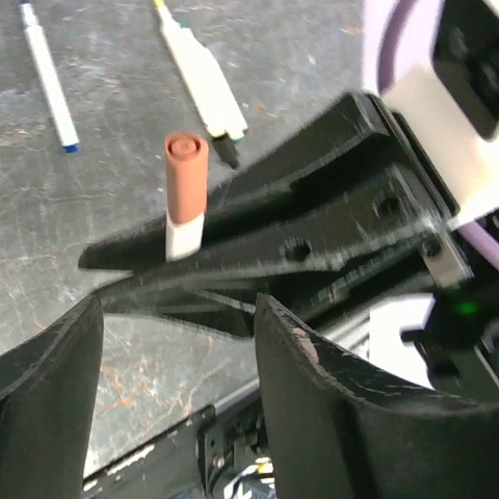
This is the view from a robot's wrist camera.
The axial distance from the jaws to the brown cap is 1.9 cm.
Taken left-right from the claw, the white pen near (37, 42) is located 7.9 cm left.
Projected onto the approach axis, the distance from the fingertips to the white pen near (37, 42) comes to 17.0 cm.
